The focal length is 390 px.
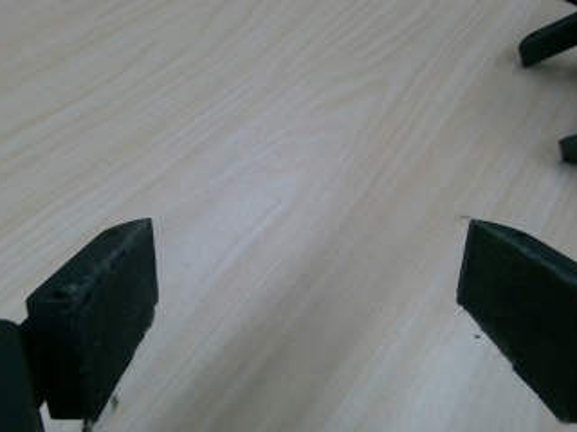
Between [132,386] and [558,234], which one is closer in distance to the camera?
[132,386]

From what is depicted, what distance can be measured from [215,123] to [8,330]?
0.622ft

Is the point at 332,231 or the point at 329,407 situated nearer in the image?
the point at 329,407

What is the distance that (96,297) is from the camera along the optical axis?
68mm

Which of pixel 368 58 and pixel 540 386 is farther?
pixel 368 58

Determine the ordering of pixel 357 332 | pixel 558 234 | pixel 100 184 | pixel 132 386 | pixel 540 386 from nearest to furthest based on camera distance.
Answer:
1. pixel 540 386
2. pixel 132 386
3. pixel 357 332
4. pixel 100 184
5. pixel 558 234

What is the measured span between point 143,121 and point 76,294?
18.7 centimetres

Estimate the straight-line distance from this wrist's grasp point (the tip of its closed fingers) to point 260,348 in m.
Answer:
0.08

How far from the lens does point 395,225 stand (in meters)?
0.22

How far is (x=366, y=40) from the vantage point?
0.29 meters

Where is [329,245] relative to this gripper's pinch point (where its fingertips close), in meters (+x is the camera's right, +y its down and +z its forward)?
(0.016, 0.008, 0.091)

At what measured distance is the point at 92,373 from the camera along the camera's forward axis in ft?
0.22

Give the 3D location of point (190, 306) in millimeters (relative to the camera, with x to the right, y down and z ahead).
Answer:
(-46, 42, 179)

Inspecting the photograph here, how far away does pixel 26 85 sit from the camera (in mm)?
233

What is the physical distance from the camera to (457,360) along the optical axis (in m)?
0.18

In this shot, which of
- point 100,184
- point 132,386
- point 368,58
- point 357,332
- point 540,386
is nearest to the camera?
point 540,386

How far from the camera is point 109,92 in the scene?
0.780 feet

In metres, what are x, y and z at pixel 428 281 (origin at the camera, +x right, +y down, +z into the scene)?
(0.071, 0.034, 0.203)

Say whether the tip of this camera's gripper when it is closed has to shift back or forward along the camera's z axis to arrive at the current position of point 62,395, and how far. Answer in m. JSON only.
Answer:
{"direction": "back", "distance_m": 0.048}

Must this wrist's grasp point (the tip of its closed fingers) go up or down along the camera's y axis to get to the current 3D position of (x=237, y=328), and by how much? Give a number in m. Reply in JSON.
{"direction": "down", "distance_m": 0.044}

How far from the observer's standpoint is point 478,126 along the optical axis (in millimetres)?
264

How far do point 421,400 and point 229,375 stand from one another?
0.09 metres

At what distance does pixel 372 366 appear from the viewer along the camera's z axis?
0.583 ft

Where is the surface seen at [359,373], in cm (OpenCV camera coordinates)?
(3.2, 7.0, 17.5)

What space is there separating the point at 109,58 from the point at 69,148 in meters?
0.08

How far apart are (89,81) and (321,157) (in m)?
0.15

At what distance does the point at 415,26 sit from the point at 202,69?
17.5 centimetres
